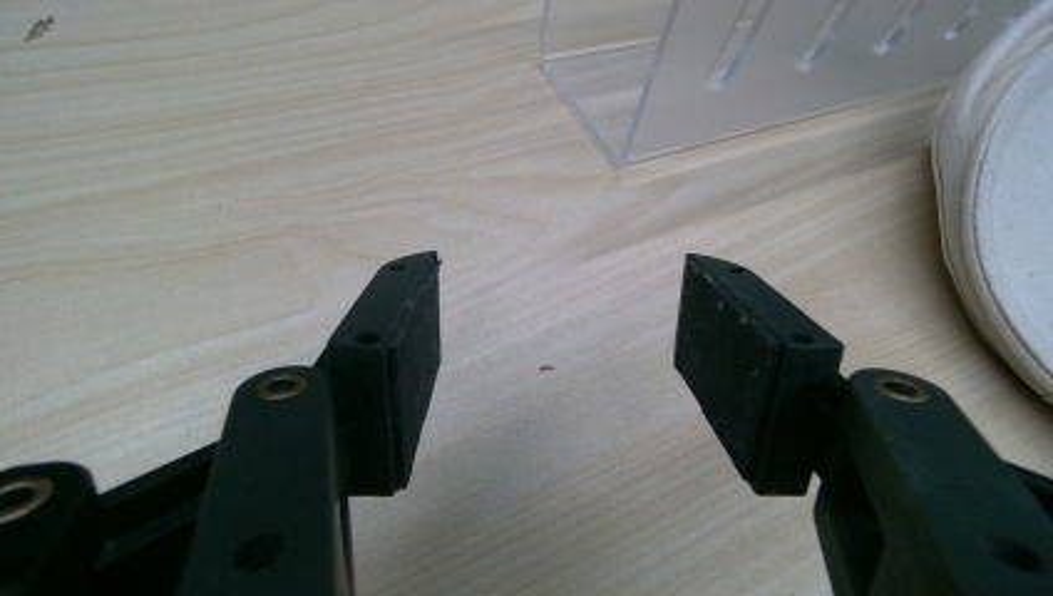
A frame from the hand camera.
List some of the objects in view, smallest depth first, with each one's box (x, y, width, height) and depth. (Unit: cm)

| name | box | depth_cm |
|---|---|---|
| clear acrylic holder | [541, 0, 495, 166] | 16.0 |
| white round fabric basket | [931, 0, 122, 400] | 16.6 |

